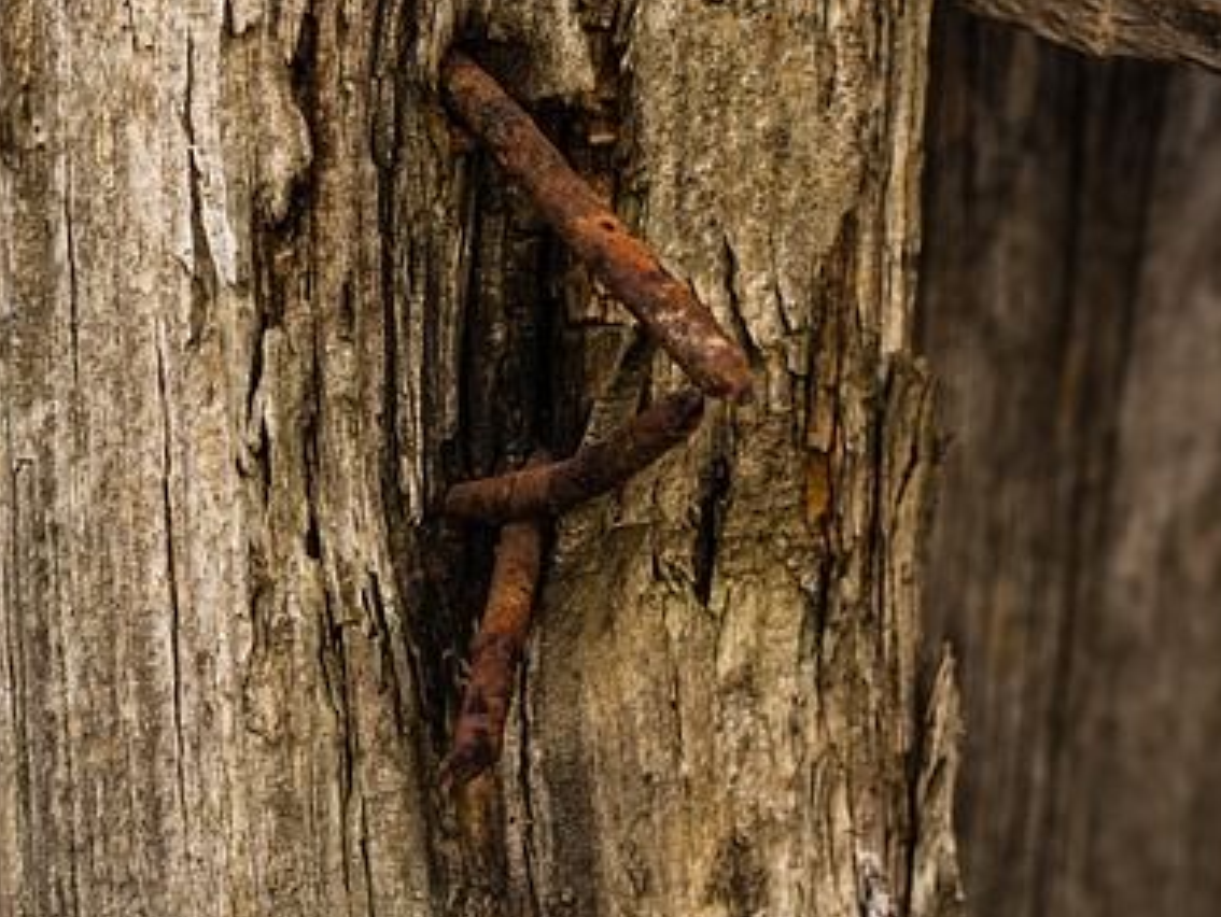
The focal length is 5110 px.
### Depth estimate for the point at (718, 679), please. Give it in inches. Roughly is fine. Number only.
24

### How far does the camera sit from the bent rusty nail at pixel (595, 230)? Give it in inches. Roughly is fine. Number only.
23

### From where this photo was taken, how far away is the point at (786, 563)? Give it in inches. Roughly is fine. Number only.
24

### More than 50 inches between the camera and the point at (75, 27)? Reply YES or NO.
NO

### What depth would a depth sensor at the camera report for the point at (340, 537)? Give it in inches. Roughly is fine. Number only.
23

